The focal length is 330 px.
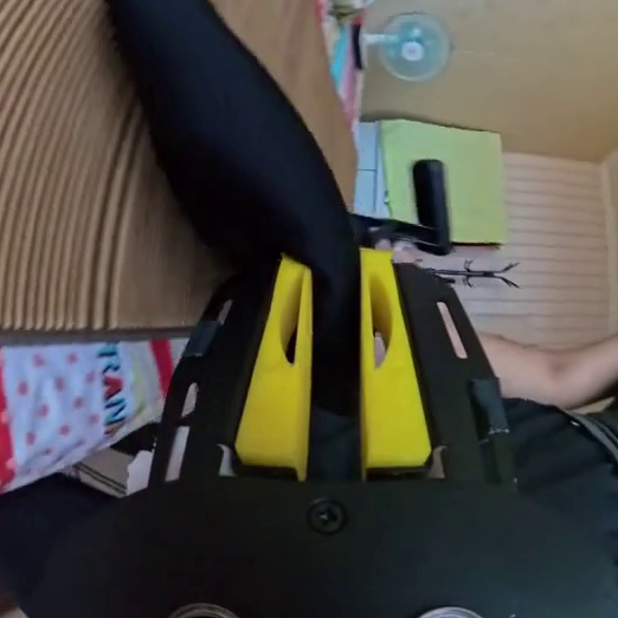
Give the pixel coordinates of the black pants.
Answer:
(219,115)

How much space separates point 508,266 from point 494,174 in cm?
76.1

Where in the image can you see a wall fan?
(409, 46)

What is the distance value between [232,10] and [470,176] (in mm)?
2415

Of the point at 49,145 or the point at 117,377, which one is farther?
the point at 117,377

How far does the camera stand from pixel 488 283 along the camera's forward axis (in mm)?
2429

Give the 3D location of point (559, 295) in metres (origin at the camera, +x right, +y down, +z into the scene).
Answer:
(2.114, -0.045, 2.351)

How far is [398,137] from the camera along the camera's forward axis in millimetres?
2176

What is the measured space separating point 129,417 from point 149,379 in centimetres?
3.8

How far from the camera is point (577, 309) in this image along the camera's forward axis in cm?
232.1

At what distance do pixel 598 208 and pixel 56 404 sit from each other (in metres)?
3.617

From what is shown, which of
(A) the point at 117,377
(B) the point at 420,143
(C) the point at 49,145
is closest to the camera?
(C) the point at 49,145

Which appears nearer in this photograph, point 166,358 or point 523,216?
point 166,358

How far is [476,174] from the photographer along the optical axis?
2220 millimetres

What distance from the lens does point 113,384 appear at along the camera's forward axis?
235 mm

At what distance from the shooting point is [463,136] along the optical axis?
2189 mm

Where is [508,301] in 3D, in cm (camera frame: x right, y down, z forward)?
(161.1, -2.0, 242.1)

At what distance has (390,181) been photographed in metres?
2.193

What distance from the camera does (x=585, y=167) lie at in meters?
2.265
